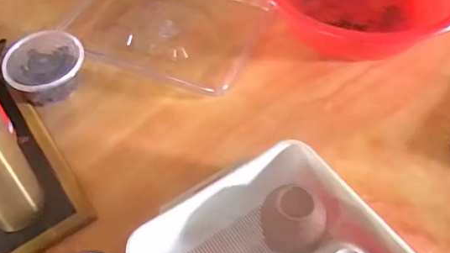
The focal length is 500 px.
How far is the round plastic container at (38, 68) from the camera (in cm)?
71.0
